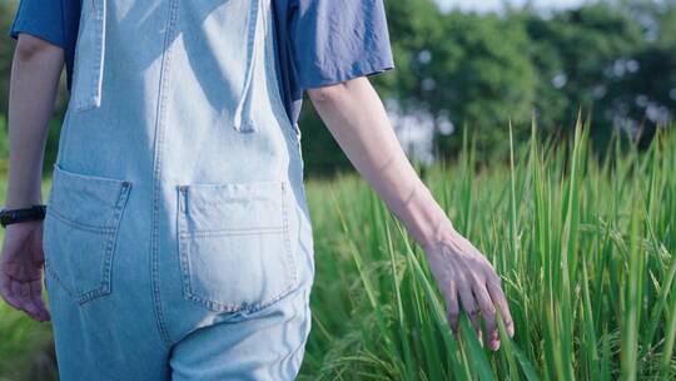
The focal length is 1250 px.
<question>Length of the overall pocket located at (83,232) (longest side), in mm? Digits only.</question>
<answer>160</answer>
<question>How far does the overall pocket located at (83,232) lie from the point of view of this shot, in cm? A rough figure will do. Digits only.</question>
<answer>158</answer>
